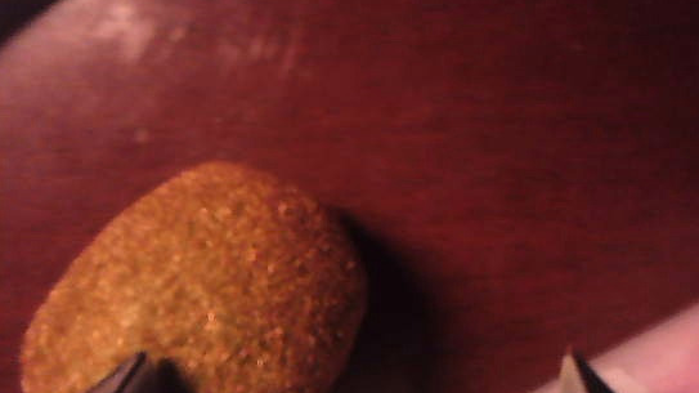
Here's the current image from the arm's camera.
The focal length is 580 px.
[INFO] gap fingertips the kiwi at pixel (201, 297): 0.033 meters
